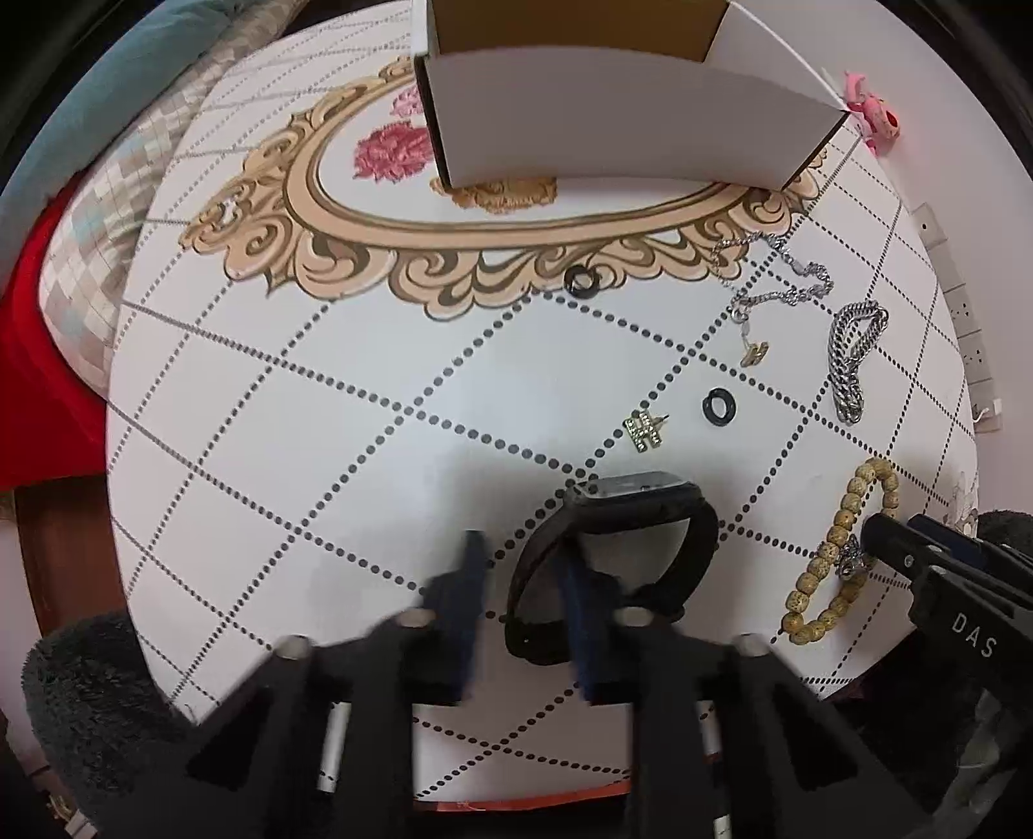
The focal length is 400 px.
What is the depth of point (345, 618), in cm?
12.5
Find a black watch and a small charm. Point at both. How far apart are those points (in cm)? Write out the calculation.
Black watch: at (629, 502), depth ≈ 11.1 cm
Small charm: at (640, 426), depth ≈ 13.4 cm
Gap in the image plane ≈ 2.5 cm
Depth gap = 13.4 - 11.1 = 2.3 cm
Straight-line distance = √(gap in the image plane² + depth gap²) = √(2.5² + 2.3²) = 3.4 cm
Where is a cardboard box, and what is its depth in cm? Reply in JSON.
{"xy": [625, 117], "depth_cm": 10.8}
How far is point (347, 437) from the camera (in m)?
0.132
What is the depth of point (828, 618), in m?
0.124
